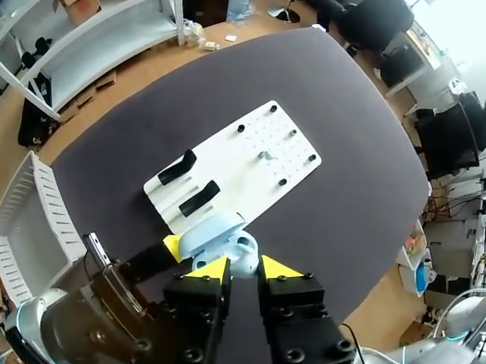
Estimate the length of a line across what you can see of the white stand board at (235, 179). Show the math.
True size: about 15.8 cm
Edges: (207, 139), (260, 214)
Size in the image = sqrt((260 - 207)^2 + (214 - 139)^2) = 92 px
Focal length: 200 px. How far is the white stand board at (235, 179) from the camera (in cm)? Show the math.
Distance = focal length * true size / size in the image = 200 * 15.8 / 92 = 34.3 cm
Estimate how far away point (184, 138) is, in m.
0.33
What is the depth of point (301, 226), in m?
0.35
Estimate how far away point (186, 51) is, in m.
1.16
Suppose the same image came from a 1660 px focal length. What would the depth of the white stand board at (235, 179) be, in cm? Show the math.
Distance = focal length * true size / size in the image = 1660 * 15.8 / 92 = 285.1 cm
